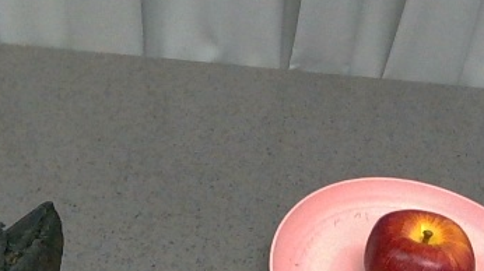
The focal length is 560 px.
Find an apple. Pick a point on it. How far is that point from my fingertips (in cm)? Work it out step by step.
Where the fingertips would meet: pixel (295, 222), depth: about 10.2 cm
Apple: pixel (417, 253), depth: about 38.7 cm
Ahead = object depth - fingertip depth = 38.7 - 10.2 = 28.5 cm
Right of the fingertips: about 11.4 cm
Down from the fingertips: about 7.3 cm
Distance = sqrt(ahead^2 + right^2 + down^2) = sqrt(28.5^2 + 11.4^2 + 7.3^2) = 31.6 cm
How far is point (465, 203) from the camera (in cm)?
50.7
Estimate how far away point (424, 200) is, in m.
0.517
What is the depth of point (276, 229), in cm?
50.3
